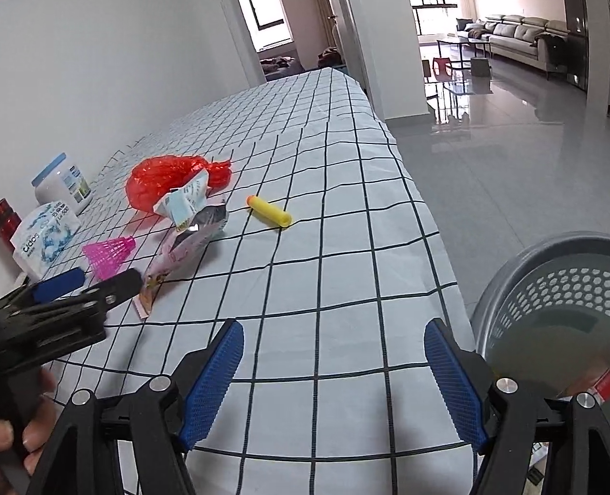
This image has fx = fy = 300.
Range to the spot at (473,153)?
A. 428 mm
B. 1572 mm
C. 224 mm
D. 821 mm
B
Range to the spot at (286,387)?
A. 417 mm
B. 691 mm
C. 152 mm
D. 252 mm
C
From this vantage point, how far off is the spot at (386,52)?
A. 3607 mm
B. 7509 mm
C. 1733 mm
C
